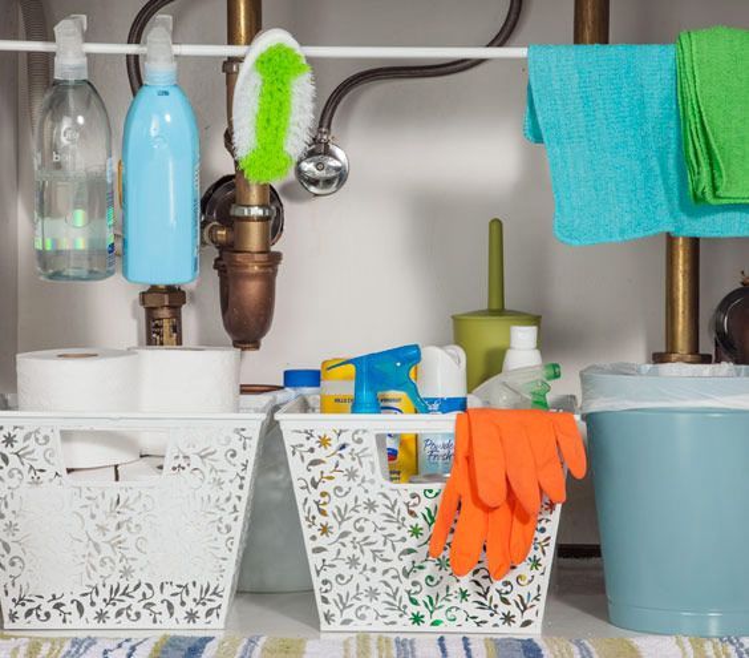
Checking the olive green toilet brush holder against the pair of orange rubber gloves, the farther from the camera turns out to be the olive green toilet brush holder.
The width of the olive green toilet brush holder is 0.3 feet.
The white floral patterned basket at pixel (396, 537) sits 6.1 feet from the camera.
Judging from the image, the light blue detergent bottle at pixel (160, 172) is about 0.9 feet long.
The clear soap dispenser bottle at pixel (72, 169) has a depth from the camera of 6.3 feet.
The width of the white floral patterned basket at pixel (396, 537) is 0.8 feet.
